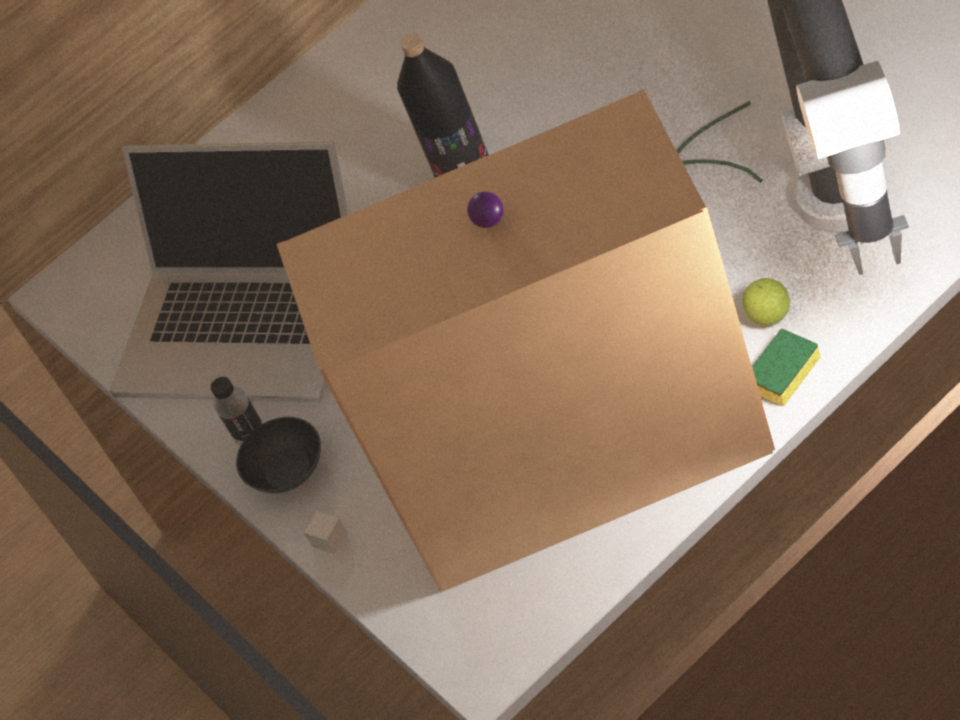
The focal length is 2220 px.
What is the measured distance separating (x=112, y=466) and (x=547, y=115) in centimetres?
122.6

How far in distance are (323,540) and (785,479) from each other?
3.406 feet

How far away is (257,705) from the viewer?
10.161ft

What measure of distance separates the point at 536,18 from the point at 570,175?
957 mm

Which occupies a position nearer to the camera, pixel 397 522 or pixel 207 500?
pixel 397 522

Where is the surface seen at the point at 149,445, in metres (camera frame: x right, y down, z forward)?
(-0.571, 0.148, 3.838)

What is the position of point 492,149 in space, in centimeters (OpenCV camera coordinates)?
(1.9, -32.0, 337.3)

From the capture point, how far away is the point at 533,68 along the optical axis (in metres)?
3.45

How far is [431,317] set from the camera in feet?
8.35

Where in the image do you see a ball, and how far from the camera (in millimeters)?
(485, 209), 2570 millimeters

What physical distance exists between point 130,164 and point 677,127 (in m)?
0.82

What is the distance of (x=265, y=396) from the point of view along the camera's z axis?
10.450 feet

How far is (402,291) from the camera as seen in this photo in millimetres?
2579

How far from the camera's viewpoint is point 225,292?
332.7 centimetres

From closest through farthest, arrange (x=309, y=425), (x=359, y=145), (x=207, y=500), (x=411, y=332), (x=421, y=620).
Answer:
(x=411, y=332) → (x=421, y=620) → (x=309, y=425) → (x=359, y=145) → (x=207, y=500)

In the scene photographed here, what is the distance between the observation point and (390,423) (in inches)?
103.90

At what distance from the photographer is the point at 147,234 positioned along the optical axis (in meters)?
3.36

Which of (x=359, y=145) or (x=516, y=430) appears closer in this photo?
(x=516, y=430)
